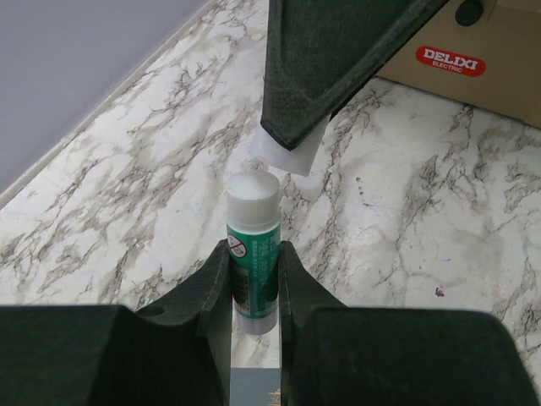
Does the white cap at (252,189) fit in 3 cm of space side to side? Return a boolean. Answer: true
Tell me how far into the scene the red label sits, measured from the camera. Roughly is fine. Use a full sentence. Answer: Along the camera's viewing axis, the red label is 38 cm out.
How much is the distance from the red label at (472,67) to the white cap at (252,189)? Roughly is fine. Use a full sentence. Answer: The red label at (472,67) and the white cap at (252,189) are 39 cm apart.
